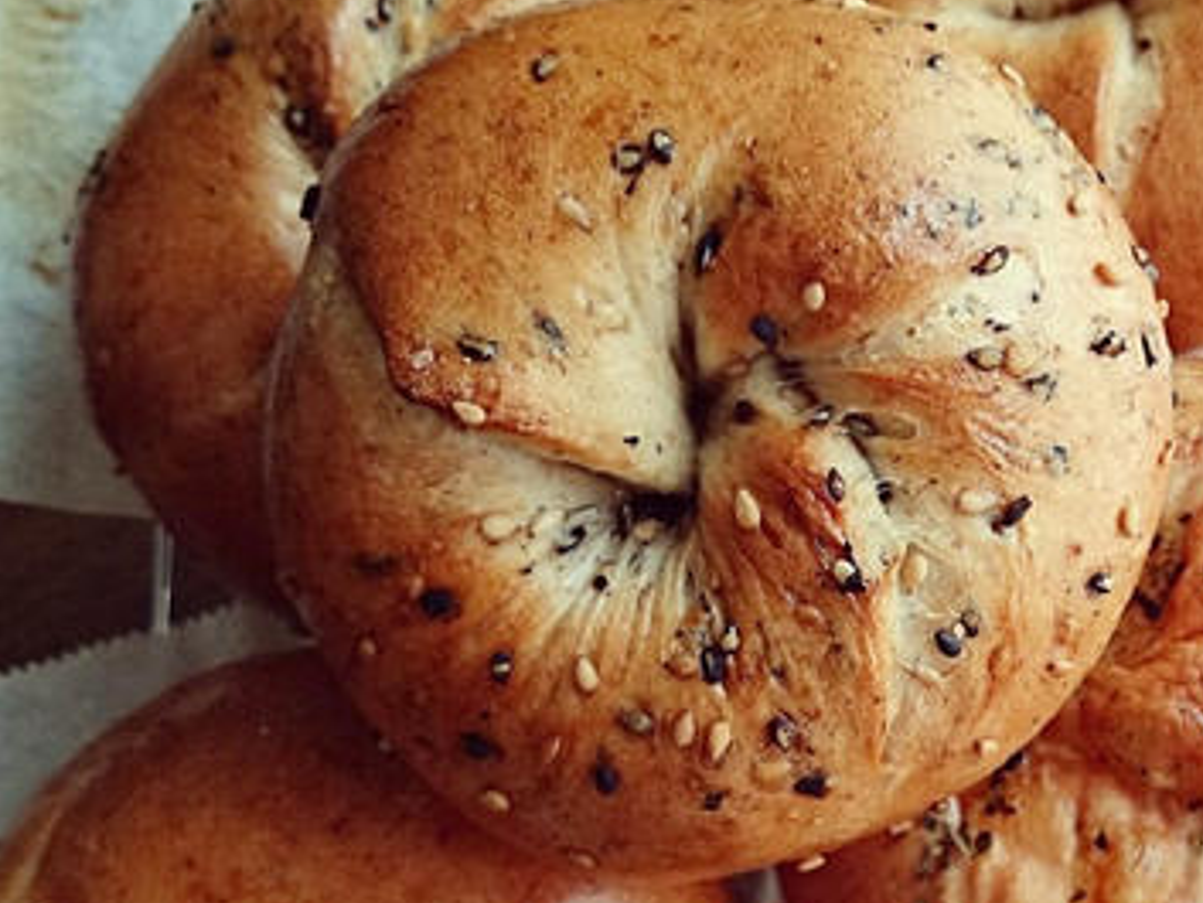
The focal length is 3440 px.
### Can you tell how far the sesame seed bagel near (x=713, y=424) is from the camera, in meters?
~0.370 meters

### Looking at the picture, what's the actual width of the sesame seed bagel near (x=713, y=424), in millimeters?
~97 millimeters

